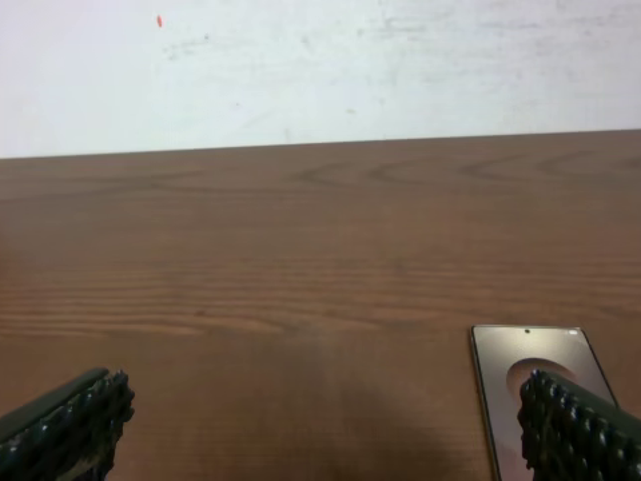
> does pixel 367,263 exceed 20 cm in distance from the camera
Return a boolean.
True
> For this image, is the camera closer to pixel 245,144 or not, when compared with pixel 298,428? Return a boolean.
False
> Camera distance of pixel 474,20? Tell me briefly.
The camera is 51.6 cm from pixel 474,20.
> Camera-to-pixel 592,87 range? Tell me briefly.
Around 55.9 cm.
> What distance separates pixel 38,72 from the camera? Tell me briefly.
Roughly 55.7 cm from the viewpoint.
